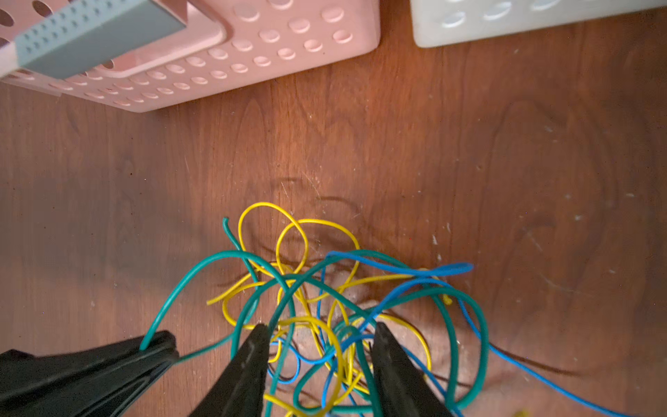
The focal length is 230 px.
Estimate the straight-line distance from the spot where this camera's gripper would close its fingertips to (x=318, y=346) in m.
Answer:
0.053

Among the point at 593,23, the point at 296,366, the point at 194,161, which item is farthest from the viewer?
the point at 194,161

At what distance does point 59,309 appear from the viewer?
0.246 meters

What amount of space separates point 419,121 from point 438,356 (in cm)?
11.1

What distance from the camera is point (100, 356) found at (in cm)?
11.0

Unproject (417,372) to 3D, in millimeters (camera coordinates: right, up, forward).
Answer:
(28, -47, 69)

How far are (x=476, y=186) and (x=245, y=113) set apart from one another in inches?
5.49

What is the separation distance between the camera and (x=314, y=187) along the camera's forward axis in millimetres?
139

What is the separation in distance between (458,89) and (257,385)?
13.7 cm

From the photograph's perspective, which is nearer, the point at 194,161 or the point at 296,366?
the point at 296,366

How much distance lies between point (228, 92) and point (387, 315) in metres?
0.164

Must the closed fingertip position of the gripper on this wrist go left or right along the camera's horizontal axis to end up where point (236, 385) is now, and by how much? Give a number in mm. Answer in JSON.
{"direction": "left", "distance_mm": 22}

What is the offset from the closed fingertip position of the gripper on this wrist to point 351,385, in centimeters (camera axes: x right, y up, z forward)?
(1.5, -3.9, 2.9)

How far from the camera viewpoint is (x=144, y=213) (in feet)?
0.635

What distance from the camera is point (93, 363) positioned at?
0.353 ft

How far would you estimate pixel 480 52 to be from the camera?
108mm

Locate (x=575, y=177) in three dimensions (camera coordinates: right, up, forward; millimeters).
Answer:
(107, 11, 98)

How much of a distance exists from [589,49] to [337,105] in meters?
0.107

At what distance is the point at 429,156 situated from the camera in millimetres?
117

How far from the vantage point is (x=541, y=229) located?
10.3 centimetres

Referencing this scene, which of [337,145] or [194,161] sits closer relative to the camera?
[337,145]

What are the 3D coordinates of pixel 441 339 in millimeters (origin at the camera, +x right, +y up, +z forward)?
(60, -63, 118)

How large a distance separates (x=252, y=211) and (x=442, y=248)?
0.114 m

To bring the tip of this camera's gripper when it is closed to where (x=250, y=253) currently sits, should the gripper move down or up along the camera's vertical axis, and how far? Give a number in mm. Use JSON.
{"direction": "up", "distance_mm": 23}

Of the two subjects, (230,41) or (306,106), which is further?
(306,106)

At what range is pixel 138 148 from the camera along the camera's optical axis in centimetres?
19.3

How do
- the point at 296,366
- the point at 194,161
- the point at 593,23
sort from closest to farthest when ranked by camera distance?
1. the point at 593,23
2. the point at 296,366
3. the point at 194,161
